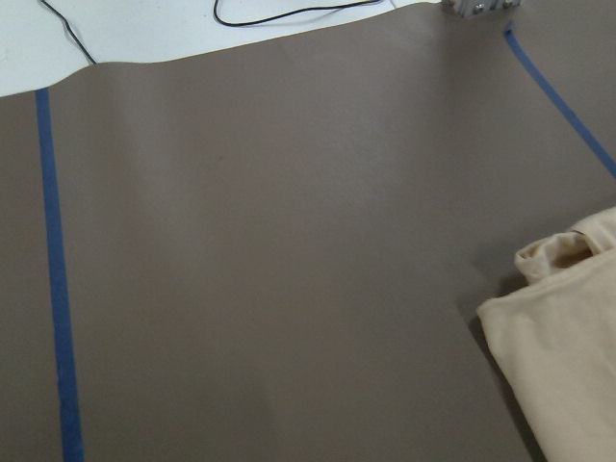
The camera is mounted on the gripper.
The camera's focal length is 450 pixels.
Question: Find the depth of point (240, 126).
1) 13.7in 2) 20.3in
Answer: 1)

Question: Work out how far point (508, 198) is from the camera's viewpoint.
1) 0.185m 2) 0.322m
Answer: 2)

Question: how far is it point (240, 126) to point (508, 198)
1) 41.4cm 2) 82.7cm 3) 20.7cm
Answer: 3)

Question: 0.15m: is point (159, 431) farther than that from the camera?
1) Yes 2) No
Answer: 1)

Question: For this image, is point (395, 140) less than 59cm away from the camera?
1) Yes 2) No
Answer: 1)

